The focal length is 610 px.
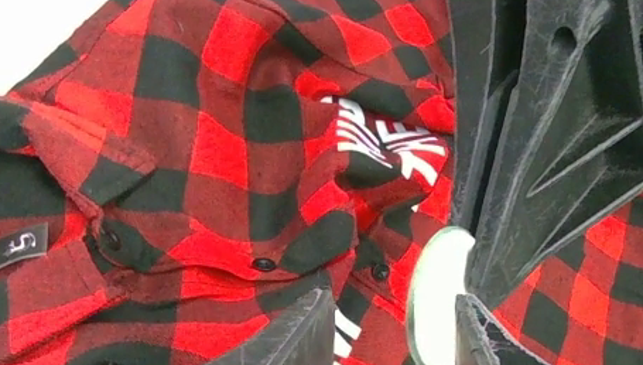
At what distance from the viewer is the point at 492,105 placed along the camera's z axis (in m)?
0.185

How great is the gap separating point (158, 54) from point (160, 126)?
4.4 centimetres

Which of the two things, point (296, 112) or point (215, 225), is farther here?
point (296, 112)

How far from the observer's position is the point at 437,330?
16.2 cm

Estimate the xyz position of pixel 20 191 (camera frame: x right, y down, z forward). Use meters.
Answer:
(-0.146, 0.006, 0.325)

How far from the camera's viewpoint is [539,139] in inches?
6.69

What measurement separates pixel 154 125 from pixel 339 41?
14.5 cm

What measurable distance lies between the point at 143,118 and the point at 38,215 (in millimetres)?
77

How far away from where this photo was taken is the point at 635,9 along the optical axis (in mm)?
170

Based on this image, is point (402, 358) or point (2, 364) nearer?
point (2, 364)

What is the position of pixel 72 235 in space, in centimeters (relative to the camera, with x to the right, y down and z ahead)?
(-11.7, 2.6, 31.1)

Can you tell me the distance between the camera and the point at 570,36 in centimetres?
16.7

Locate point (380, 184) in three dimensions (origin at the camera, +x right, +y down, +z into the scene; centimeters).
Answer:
(3.7, 0.2, 36.6)

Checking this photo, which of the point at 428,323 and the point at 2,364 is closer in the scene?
the point at 428,323

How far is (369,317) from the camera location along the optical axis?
1.276 ft

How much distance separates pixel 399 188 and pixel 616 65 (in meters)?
0.207

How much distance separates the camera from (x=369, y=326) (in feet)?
1.268

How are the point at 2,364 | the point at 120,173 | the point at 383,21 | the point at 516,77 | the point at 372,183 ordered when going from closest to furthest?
the point at 516,77 → the point at 2,364 → the point at 120,173 → the point at 372,183 → the point at 383,21

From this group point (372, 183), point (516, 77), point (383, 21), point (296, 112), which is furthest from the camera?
point (383, 21)

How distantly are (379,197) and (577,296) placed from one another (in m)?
0.213

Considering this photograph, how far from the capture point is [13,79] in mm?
358

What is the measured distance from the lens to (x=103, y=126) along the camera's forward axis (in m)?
0.355

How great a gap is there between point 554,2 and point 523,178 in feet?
0.163
